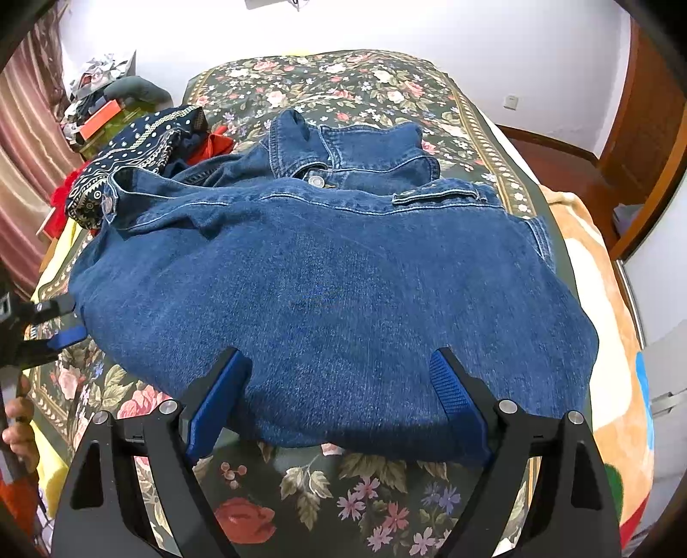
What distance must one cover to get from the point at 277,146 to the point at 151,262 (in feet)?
0.62

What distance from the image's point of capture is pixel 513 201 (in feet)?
0.79

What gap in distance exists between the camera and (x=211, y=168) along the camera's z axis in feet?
0.92

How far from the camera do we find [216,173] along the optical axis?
282mm

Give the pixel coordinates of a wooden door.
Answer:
[644, 142]

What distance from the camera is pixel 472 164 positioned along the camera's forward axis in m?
0.29

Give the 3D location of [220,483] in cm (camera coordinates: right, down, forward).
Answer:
(-5.4, 9.3, 9.0)

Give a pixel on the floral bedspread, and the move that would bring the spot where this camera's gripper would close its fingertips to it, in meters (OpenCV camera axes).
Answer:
(344,86), offset (0.017, -0.435, 0.291)

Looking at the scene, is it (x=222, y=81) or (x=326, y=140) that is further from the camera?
(x=222, y=81)

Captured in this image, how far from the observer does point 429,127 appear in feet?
1.18

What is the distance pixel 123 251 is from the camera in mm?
192

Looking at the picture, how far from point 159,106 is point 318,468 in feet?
6.60

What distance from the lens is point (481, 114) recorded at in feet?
1.43

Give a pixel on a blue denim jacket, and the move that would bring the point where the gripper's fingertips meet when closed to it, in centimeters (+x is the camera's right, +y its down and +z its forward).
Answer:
(335,283), offset (-0.1, -3.7, 1.7)

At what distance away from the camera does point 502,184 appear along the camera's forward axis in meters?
0.26

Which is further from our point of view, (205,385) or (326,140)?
(326,140)

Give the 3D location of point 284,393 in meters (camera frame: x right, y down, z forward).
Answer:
(-0.022, 0.048, 0.109)

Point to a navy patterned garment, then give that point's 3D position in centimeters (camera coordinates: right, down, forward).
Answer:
(142, 150), at (-29.0, -20.2, 28.0)

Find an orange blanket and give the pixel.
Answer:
(601, 301)

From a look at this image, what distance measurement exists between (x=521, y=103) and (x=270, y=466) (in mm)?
1921

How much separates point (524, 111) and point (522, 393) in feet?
6.07

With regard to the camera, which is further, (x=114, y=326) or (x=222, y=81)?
(x=222, y=81)
